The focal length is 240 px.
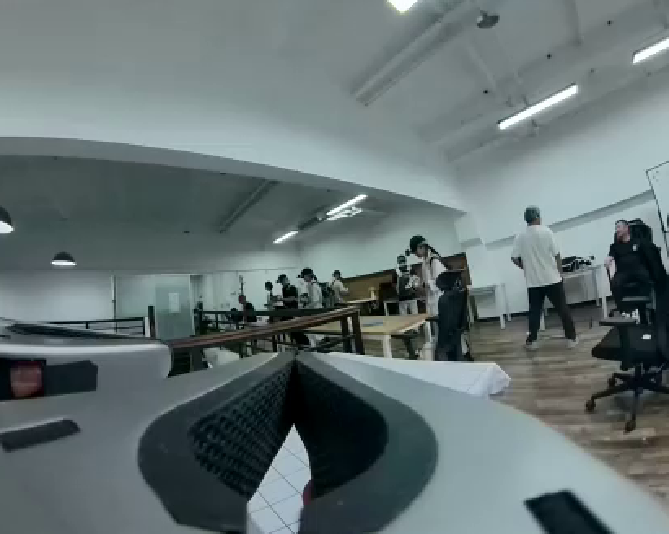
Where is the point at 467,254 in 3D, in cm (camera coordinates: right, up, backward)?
(252.0, 18.8, -442.9)

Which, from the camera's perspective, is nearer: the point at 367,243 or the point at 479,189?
the point at 479,189

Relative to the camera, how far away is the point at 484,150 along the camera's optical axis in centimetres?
398.7

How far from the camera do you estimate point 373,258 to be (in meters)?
5.62

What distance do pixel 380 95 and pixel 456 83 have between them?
1.13 m

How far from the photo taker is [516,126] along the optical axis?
3.24m

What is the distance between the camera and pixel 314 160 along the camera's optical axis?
1704 mm

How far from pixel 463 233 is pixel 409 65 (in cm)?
319.2

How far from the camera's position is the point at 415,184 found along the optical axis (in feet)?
9.39

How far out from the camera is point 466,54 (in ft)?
6.72

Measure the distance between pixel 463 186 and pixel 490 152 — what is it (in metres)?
0.82

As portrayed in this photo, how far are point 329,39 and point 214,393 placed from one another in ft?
9.07

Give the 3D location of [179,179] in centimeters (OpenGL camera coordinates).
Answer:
(-231.8, 128.8, -309.8)

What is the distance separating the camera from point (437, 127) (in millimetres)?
3454

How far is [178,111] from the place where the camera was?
1.02 m

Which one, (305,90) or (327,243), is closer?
(305,90)

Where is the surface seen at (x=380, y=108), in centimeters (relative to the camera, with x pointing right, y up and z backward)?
(62.8, 198.4, -273.5)

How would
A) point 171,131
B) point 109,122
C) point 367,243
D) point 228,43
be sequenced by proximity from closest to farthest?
1. point 109,122
2. point 171,131
3. point 228,43
4. point 367,243

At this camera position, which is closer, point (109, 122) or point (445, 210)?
point (109, 122)

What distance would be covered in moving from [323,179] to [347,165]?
33.4 centimetres

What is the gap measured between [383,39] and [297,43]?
87.8 centimetres

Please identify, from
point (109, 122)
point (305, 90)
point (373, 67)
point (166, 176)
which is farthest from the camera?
point (166, 176)

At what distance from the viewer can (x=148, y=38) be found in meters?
0.88
